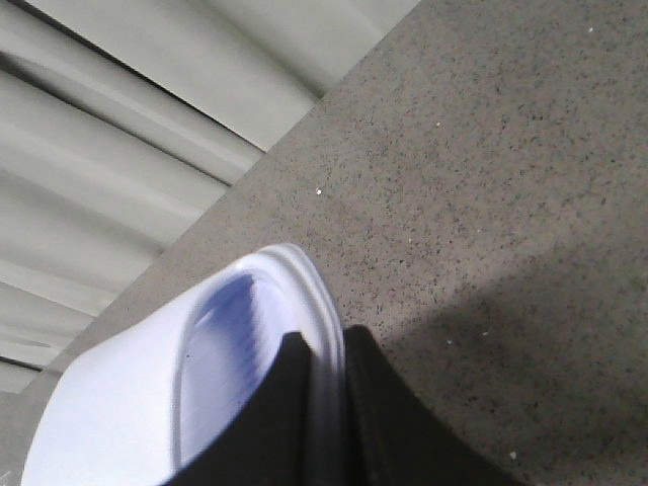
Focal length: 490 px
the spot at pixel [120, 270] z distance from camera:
74.7 centimeters
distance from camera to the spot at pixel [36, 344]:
87.8 centimeters
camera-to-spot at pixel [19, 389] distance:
97.7 centimeters
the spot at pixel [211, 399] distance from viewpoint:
16.5 centimeters
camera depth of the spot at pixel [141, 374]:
16.3 centimeters
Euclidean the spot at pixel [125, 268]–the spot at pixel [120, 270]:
0.7 centimeters
